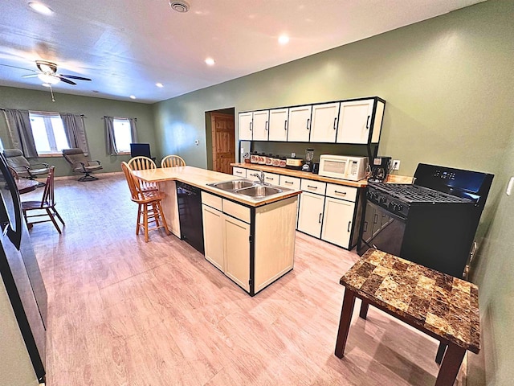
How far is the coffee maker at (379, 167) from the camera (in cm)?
253.3
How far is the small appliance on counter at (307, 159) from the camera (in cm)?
337.4
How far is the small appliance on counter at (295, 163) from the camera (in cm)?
339.5
